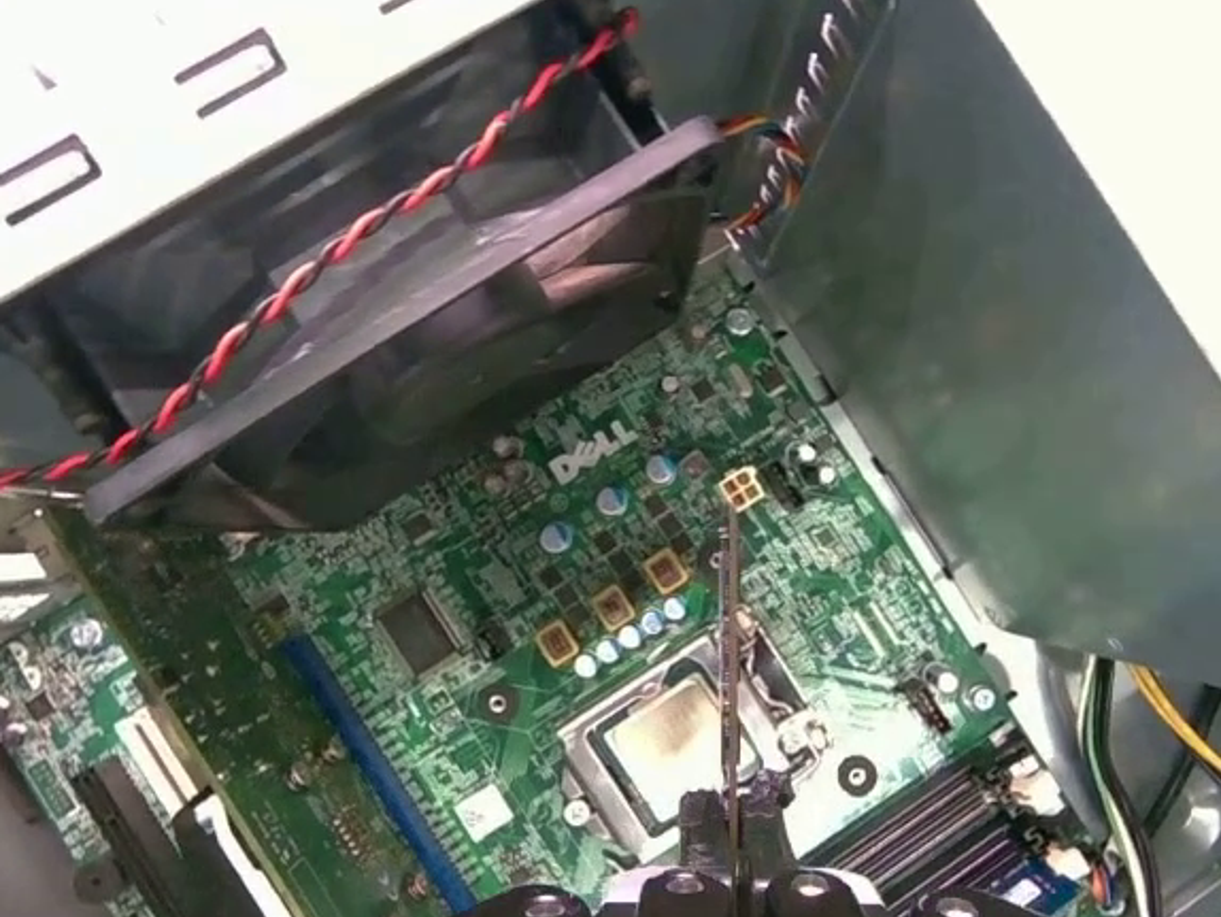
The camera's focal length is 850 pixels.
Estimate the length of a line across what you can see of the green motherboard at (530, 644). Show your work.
True span ≈ 18.4 cm
Edges: (203, 767), (885, 512)
Span in pixels = sqrt((885 - 203)^2 + (767 - 512)^2) = 728 px
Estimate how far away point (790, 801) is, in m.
0.238
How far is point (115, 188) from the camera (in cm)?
8.7
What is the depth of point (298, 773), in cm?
18.9
